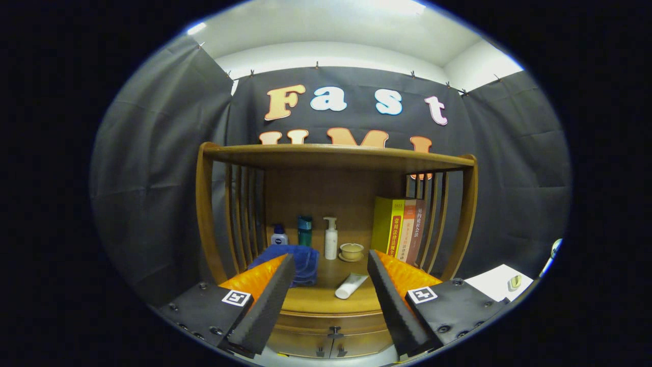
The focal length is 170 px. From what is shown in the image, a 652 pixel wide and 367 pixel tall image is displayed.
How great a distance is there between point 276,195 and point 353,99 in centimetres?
90.4

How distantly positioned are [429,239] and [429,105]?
1.12 metres

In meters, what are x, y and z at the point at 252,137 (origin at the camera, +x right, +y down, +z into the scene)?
(-0.537, -0.413, 1.010)

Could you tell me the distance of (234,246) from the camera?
35.2 centimetres

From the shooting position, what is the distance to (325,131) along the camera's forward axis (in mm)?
1012

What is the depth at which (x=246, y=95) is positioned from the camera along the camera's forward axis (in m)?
0.94

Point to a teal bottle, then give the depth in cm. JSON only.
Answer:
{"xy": [305, 230], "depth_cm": 59.1}

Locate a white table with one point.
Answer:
(496,283)

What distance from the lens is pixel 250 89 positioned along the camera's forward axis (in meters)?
0.95

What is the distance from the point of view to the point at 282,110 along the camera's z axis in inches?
39.57

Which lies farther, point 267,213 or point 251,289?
point 267,213

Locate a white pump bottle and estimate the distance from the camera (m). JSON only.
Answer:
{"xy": [331, 238], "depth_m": 0.605}

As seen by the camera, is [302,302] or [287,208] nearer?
[302,302]

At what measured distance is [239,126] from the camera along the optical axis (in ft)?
3.10

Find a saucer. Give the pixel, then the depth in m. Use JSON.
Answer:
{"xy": [351, 259], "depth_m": 0.569}

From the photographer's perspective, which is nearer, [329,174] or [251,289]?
[251,289]

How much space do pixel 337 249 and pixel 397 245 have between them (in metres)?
0.26

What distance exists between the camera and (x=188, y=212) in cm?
66.5

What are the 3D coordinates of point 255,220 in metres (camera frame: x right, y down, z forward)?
(-0.252, 0.120, 0.519)

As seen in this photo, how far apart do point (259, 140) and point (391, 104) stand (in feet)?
3.15

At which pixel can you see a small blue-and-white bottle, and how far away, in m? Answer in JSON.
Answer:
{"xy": [278, 235], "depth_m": 0.590}

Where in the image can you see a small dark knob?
[334, 334]

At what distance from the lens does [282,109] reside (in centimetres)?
100.4
